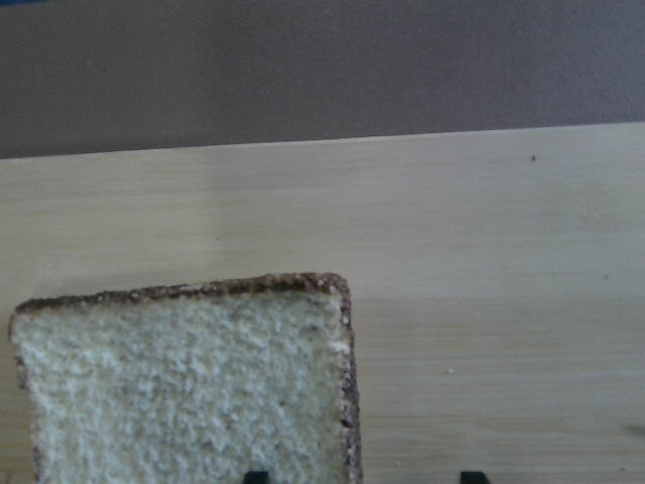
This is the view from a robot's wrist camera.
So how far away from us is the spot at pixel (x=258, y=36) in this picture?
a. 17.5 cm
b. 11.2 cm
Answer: a
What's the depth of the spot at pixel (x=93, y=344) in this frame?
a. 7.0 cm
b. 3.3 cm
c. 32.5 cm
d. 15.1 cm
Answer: d
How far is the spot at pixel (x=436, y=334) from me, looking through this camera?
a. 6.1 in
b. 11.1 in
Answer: a
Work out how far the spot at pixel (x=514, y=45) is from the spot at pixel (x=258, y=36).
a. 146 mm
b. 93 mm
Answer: b
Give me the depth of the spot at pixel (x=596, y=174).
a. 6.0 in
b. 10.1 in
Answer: a
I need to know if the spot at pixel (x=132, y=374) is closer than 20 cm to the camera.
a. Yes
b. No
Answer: a
